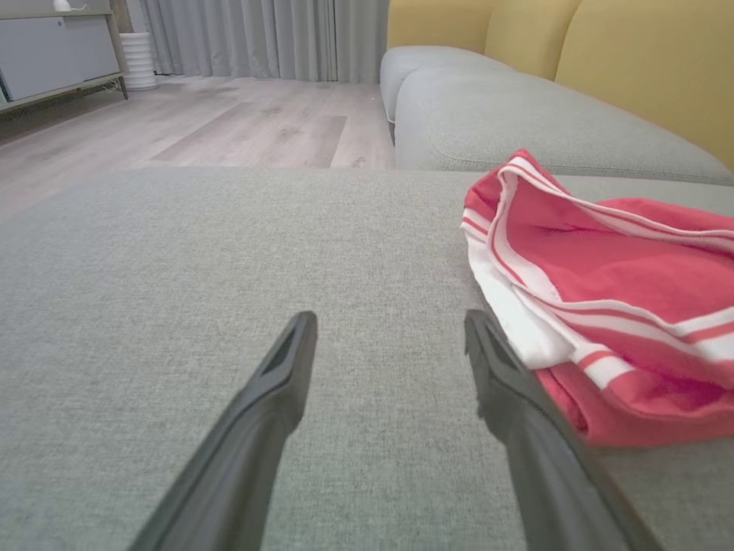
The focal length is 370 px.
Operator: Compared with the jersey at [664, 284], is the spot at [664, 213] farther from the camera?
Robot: yes
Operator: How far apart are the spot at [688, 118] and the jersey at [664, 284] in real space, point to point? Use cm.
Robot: 90.5 cm
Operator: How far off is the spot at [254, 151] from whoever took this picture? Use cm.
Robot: 168.4 cm
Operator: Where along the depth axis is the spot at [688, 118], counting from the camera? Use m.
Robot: 0.775 m
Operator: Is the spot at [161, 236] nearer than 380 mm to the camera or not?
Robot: yes
